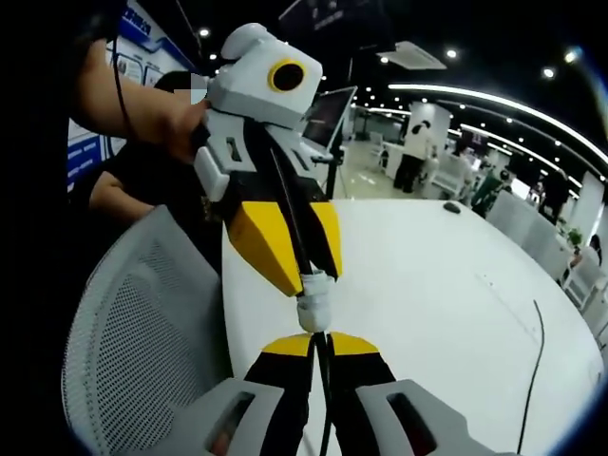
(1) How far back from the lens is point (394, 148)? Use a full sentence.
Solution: The z-distance from the camera to point (394, 148) is 3744 millimeters.
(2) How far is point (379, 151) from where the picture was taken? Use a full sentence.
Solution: The depth of point (379, 151) is 4318 millimeters.
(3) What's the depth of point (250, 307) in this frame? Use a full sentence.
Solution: From the viewpoint of this photo, point (250, 307) is 282 millimeters away.
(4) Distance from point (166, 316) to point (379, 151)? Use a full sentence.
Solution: The estimated distance from point (166, 316) to point (379, 151) is 4977 millimeters.
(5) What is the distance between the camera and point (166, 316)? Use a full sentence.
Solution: As far as I can tell, point (166, 316) is 177 millimeters from the camera.
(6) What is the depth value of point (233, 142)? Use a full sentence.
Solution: In camera coordinates, point (233, 142) has a depth of 107 millimeters.
